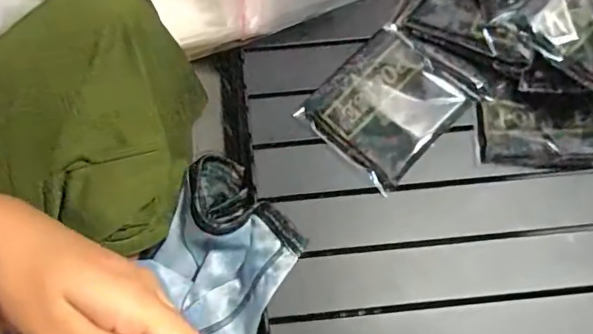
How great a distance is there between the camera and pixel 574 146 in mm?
498

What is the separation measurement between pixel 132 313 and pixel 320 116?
333 millimetres

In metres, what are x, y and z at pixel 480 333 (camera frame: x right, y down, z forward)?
(0.168, 0.153, 0.454)

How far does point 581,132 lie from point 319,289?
0.304 metres

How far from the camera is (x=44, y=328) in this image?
0.213m

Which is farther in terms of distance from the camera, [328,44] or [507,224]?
[328,44]

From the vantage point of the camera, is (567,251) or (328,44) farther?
(328,44)

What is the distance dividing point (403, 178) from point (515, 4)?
0.208 metres

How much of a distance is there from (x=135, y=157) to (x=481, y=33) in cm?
35.7

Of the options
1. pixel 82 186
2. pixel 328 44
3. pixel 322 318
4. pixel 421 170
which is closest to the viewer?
pixel 82 186

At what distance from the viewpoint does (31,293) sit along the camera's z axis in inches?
8.49

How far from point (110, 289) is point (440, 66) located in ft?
1.390

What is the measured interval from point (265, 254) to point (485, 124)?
0.866 ft

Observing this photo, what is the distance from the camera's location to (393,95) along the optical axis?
0.515 meters

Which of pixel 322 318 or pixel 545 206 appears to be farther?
pixel 545 206

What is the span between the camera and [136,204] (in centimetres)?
42.4

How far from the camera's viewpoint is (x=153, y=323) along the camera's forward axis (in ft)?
0.715

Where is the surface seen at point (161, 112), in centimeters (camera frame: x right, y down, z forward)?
(-11.1, -4.5, 39.9)

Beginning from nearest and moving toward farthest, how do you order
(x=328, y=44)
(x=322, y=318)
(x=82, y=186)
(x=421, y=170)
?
1. (x=82, y=186)
2. (x=322, y=318)
3. (x=421, y=170)
4. (x=328, y=44)

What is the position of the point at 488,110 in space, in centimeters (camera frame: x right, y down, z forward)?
(20.0, -5.9, 52.3)

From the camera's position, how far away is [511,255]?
1.588ft

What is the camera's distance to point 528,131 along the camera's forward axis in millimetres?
511

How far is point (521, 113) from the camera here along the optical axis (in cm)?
52.8
